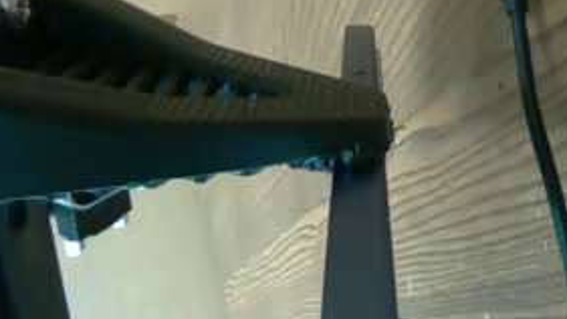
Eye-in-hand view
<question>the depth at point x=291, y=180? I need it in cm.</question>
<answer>Approximately 48.3 centimetres</answer>
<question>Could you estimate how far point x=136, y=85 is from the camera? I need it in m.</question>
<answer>Approximately 0.103 metres</answer>
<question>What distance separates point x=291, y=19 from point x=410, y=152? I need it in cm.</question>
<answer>Approximately 17.3 centimetres</answer>
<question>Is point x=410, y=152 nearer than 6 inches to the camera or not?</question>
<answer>No</answer>
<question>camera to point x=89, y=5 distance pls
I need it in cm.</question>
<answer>Approximately 11.6 centimetres</answer>
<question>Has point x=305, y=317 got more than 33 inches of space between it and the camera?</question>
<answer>No</answer>
